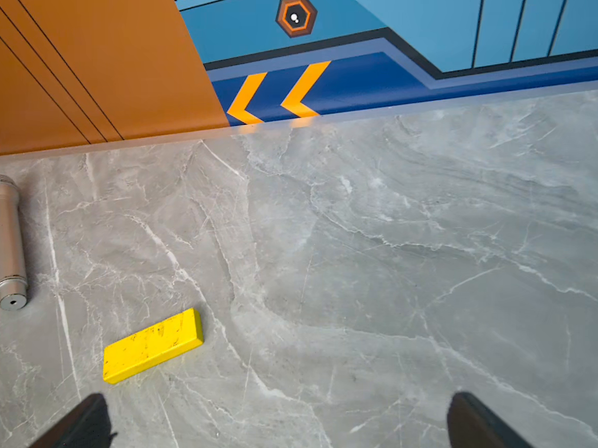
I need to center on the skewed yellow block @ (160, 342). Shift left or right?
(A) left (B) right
(A) left
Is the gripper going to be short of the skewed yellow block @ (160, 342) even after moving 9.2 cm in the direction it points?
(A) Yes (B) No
(A) Yes
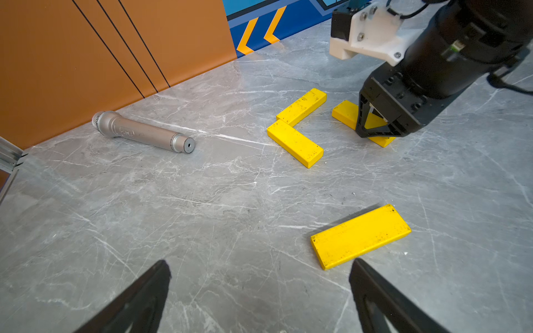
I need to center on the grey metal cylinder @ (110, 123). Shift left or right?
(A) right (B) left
(B) left
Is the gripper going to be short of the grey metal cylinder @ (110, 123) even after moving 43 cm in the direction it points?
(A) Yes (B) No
(B) No
